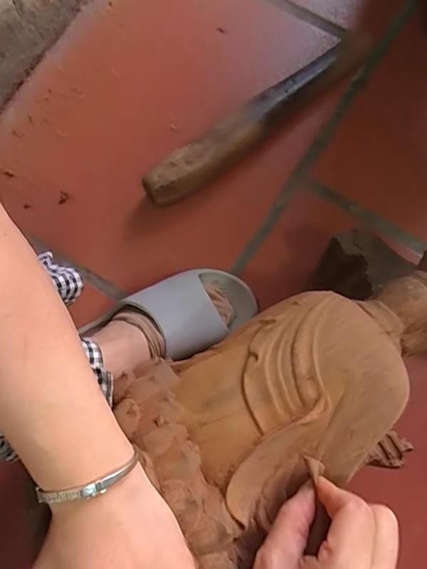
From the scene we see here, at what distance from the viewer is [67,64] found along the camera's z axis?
63.9cm

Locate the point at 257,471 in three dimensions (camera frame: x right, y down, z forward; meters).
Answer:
(0.030, 0.128, 0.292)

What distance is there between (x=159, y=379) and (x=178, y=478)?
0.084m

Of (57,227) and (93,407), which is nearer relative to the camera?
(93,407)

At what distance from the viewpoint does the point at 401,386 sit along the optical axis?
29.8 centimetres

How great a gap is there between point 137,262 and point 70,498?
388 millimetres

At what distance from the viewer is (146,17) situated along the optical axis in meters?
0.668

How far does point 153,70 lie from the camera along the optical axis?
2.106 ft

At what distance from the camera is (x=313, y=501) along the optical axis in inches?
10.71

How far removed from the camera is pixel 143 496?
0.254m

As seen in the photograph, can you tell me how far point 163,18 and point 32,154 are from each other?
29.9 cm

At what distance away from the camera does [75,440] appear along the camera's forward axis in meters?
0.225

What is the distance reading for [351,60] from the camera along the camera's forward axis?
25.04 inches

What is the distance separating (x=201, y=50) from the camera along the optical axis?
66.6 cm

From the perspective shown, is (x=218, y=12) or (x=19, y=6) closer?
(x=19, y=6)

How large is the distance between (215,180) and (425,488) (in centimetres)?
46.4

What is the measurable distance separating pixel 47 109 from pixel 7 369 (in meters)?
0.538

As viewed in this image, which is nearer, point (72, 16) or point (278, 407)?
point (278, 407)

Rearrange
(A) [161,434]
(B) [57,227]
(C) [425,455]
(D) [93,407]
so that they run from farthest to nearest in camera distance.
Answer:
(B) [57,227] > (C) [425,455] > (A) [161,434] > (D) [93,407]

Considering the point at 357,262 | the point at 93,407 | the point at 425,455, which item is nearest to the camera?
the point at 93,407

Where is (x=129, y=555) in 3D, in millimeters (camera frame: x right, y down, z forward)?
(-46, 148, 232)

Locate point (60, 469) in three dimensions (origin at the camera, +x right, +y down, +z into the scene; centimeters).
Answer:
(-8.1, 9.7, 22.4)

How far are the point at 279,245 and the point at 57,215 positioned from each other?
0.304 m
